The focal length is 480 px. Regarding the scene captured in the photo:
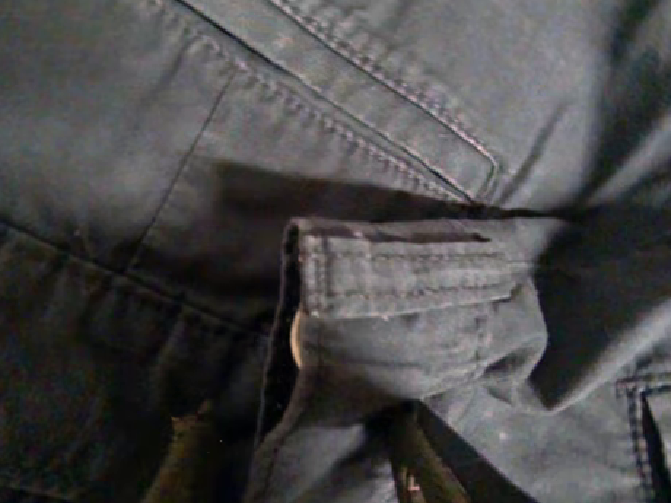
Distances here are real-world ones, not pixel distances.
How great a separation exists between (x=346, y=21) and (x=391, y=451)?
91 millimetres

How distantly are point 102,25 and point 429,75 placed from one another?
0.072 meters

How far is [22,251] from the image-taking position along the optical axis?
8.2 cm

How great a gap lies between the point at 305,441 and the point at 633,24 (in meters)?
0.135

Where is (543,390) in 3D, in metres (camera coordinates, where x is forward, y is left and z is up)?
(0.113, -0.048, -0.032)

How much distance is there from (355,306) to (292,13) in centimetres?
6.6

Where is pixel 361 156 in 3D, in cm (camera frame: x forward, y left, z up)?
(10.9, -0.6, 2.2)

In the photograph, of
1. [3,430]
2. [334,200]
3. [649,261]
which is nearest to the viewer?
[3,430]

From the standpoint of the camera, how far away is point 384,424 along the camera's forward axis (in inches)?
3.54

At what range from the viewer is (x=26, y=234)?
8.3 centimetres

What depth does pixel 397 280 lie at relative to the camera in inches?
3.15

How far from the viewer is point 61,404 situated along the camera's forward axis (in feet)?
0.266

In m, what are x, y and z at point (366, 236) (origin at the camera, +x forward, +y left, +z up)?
(0.080, -0.005, 0.002)

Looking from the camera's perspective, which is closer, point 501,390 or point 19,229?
point 19,229

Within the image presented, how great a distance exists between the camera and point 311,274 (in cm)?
7.2

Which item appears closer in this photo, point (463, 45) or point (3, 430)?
point (3, 430)

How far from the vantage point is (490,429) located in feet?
0.367

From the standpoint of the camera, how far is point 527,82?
0.126 metres

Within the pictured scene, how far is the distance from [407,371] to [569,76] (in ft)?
0.315

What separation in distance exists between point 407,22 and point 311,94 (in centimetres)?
3.0

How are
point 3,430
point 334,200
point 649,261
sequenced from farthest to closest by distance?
point 649,261, point 334,200, point 3,430

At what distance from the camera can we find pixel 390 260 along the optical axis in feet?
0.262

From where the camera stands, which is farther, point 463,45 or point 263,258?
point 463,45
